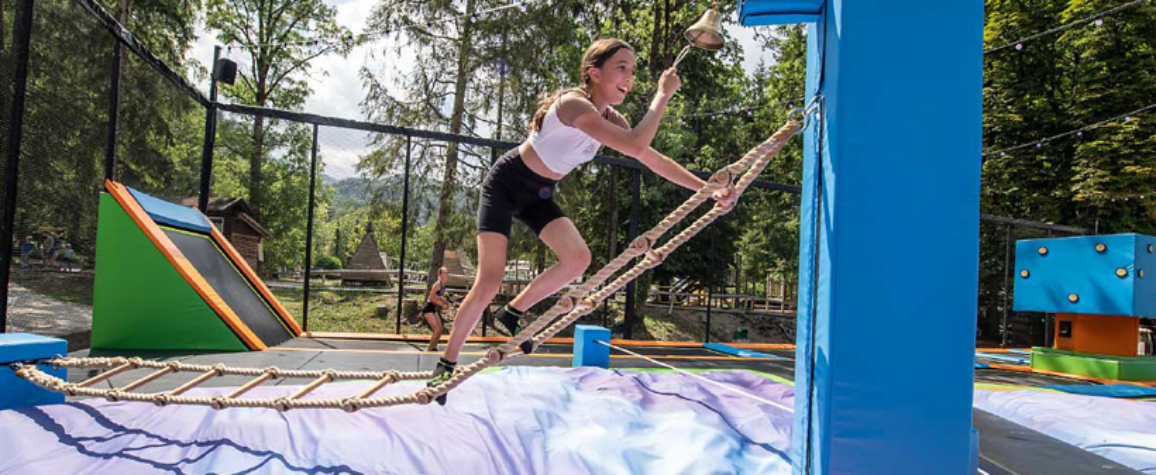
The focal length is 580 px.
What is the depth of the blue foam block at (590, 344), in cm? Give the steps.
Endpoints: (591, 325), (591, 366)
Physical span ≈ 23.2 cm
Span in the image = 366 − 325 = 41 px
Depth = focal length × physical span / span in the image = 580 × 23.2 / 41 = 328.2 cm
